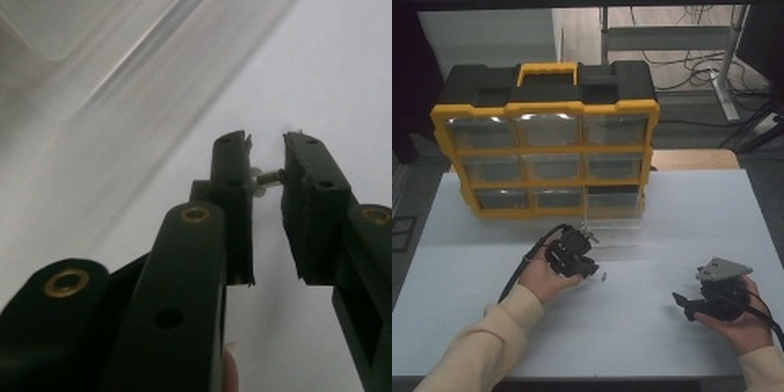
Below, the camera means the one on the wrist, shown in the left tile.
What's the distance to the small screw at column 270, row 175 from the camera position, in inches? I'd say 4.9 inches.
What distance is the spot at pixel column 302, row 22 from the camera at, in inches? Looks like 5.7 inches.
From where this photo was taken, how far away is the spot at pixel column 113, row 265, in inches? About 5.2 inches.
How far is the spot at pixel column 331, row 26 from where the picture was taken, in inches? Around 5.6 inches.
